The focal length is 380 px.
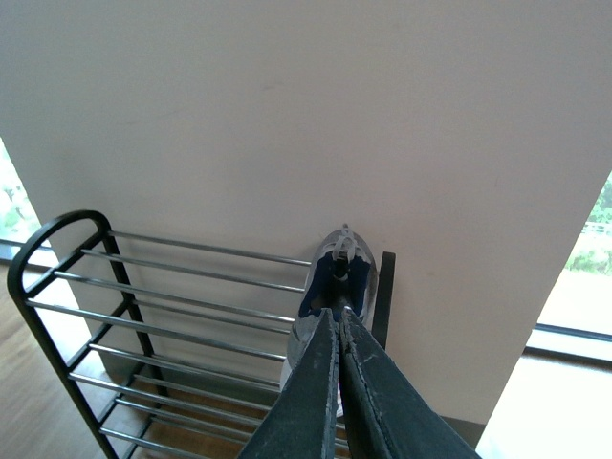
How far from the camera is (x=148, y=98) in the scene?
1.789 ft

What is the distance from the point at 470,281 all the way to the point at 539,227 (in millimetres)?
128

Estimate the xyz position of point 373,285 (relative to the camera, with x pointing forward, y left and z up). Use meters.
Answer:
(0.476, -0.084, -0.064)

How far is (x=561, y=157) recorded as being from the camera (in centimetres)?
46.9

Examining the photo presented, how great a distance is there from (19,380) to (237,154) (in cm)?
115.2

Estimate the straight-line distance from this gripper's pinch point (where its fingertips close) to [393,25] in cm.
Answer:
42.7

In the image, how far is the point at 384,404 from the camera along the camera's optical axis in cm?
6.6

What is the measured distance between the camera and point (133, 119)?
0.570 metres

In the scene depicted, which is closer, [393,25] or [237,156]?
[393,25]

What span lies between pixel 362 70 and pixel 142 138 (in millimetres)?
349

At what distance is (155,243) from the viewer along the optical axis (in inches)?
27.31

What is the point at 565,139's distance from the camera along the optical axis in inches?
17.97

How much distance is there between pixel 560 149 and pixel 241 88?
1.350ft

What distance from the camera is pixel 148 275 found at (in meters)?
0.758

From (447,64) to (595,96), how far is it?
0.168m

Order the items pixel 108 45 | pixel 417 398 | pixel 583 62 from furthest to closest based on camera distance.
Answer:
pixel 108 45, pixel 583 62, pixel 417 398

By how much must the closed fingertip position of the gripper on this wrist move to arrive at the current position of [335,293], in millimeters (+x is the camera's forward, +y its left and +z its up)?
(338, -25, -46)

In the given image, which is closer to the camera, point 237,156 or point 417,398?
point 417,398

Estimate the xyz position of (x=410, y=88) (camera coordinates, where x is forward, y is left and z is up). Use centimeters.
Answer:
(46.2, -12.7, 17.7)

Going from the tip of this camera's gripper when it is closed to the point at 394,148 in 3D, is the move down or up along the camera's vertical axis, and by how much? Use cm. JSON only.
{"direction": "up", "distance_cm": 13.6}

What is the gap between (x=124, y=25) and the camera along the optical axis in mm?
493

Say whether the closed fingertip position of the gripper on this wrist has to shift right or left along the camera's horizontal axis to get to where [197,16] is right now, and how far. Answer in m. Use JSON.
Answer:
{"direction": "left", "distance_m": 0.142}

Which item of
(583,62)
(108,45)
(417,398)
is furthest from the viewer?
(108,45)

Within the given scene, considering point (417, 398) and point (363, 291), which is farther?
point (363, 291)

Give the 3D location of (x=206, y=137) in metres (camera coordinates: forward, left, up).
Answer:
(0.559, 0.147, 0.142)

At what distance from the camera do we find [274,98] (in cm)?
50.4

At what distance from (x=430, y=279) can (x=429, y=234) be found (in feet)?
0.280
